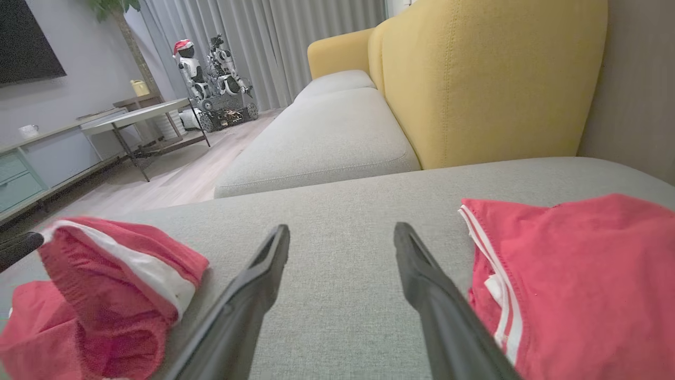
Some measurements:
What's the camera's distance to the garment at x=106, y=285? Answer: 7.9 inches.
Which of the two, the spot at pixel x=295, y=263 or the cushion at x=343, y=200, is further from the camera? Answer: The cushion at x=343, y=200.
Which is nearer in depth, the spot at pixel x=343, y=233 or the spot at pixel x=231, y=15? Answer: The spot at pixel x=343, y=233.
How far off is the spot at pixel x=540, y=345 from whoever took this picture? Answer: 6.6 inches.
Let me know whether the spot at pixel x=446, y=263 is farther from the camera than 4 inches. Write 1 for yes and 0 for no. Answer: 1
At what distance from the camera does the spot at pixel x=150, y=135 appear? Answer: 117.7 inches.
